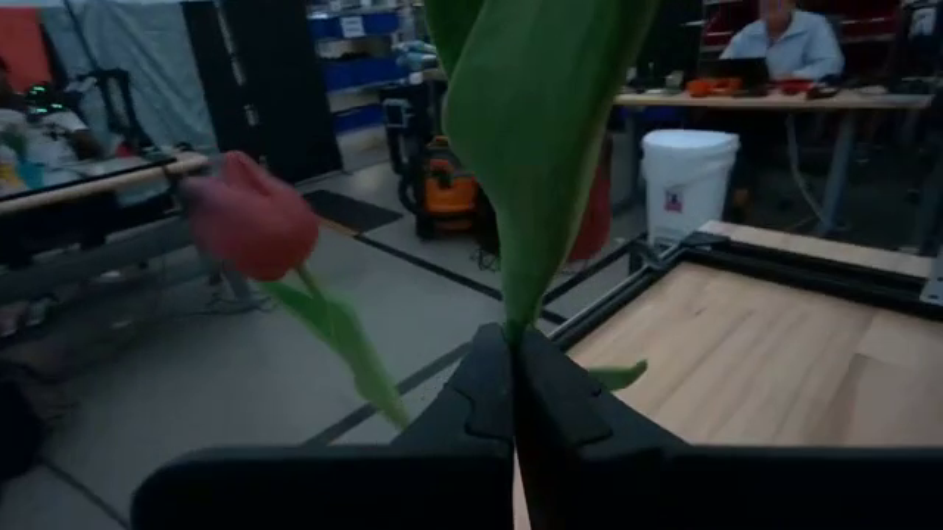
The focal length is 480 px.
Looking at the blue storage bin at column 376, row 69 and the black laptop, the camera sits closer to the black laptop.
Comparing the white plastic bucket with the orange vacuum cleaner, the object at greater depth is the orange vacuum cleaner.
